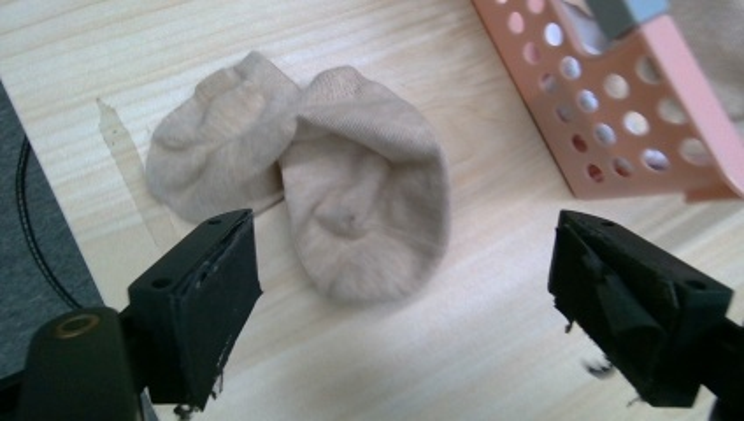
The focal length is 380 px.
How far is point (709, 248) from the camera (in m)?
0.202
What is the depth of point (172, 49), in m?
0.166
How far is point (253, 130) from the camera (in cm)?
14.9
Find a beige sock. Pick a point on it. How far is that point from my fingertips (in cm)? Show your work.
Where the fingertips would meet: pixel (404, 235), depth ≈ 11.4 cm
Beige sock: pixel (362, 162), depth ≈ 15.7 cm
Ahead = object depth - fingertip depth = 15.7 - 11.4 = 4.3 cm
Right of the fingertips ≈ -1.4 cm
Down from the fingertips ≈ -2.7 cm
Distance = sqrt(ahead^2 + right^2 + down^2) = sqrt(4.3^2 + (-1.4)^2 + (-2.7)^2) = 5.3 cm
